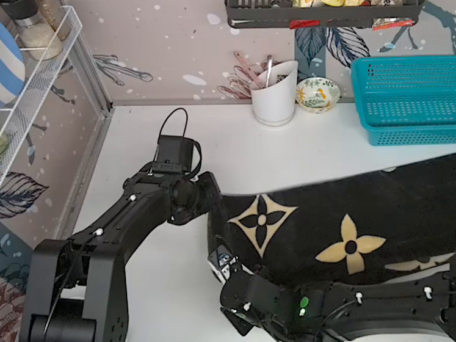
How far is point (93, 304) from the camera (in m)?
0.462
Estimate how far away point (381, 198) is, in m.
1.022
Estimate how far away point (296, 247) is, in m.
0.937
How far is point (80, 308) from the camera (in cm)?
47.7
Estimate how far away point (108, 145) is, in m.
1.163
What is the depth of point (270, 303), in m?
0.620
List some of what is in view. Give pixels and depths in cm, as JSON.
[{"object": "black-lid spice jar", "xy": [19, 3], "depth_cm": 79.6}, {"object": "small patterned bowl", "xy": [315, 94], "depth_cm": 123.5}, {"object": "white utensil cup", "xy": [274, 94], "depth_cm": 109.4}, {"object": "teal plastic basket", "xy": [419, 99], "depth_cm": 124.3}]
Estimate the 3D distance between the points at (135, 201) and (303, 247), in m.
0.426
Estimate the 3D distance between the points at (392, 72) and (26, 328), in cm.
101.3
